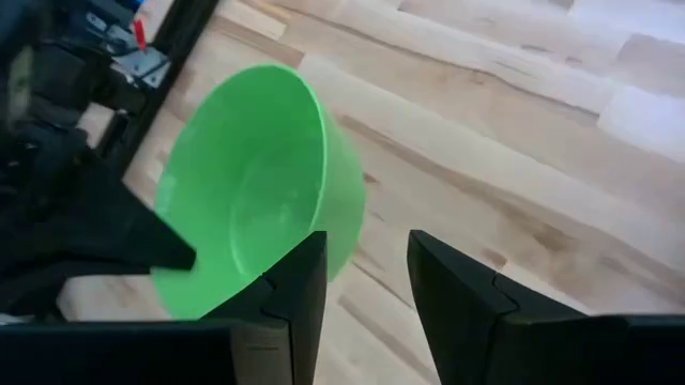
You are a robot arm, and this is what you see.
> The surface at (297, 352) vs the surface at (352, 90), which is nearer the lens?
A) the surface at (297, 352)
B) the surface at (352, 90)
A) the surface at (297, 352)
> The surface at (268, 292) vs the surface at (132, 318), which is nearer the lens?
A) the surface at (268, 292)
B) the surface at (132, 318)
A) the surface at (268, 292)
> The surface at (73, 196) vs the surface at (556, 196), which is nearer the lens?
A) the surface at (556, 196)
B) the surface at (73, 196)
B) the surface at (73, 196)
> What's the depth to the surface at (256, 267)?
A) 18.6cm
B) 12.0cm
A) 18.6cm
